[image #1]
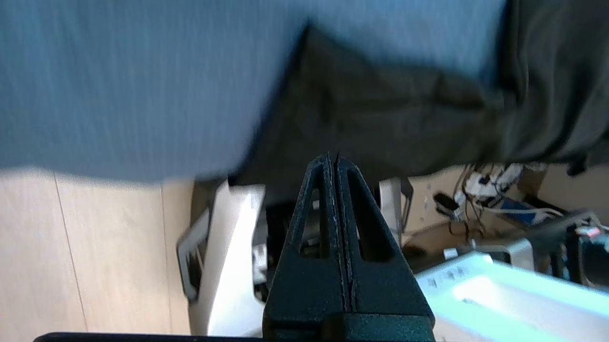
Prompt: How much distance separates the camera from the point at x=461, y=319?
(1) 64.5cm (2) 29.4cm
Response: (2) 29.4cm

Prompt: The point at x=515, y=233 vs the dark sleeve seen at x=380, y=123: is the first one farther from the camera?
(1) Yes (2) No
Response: (1) Yes

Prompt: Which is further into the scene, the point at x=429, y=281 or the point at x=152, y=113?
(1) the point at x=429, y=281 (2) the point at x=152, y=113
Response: (1) the point at x=429, y=281

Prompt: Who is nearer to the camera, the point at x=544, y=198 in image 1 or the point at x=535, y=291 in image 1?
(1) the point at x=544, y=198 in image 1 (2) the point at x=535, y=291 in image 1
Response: (2) the point at x=535, y=291 in image 1

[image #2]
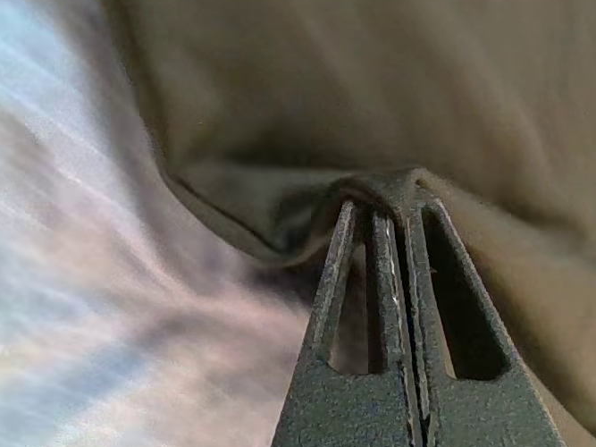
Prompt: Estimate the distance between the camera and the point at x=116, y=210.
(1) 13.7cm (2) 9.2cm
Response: (1) 13.7cm

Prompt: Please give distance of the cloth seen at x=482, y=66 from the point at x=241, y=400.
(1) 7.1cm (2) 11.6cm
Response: (2) 11.6cm

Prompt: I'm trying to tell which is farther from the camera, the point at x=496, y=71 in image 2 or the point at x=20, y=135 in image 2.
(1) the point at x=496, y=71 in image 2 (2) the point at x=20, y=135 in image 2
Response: (1) the point at x=496, y=71 in image 2

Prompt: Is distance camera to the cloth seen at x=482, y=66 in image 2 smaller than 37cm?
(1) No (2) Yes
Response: (2) Yes

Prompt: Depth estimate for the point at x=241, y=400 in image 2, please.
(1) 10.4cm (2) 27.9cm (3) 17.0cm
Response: (3) 17.0cm

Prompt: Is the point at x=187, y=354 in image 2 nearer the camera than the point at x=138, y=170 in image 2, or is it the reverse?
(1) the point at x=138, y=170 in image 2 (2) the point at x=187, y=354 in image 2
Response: (1) the point at x=138, y=170 in image 2

